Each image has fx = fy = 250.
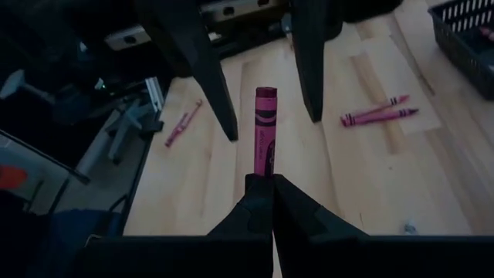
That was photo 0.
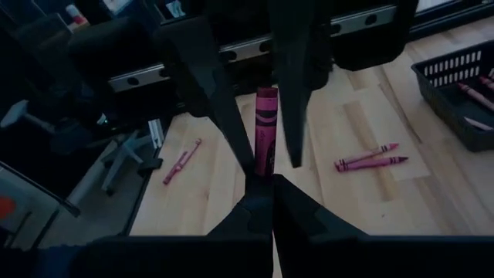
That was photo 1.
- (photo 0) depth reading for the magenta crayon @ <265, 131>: 10 cm
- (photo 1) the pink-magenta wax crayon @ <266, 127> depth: 10 cm
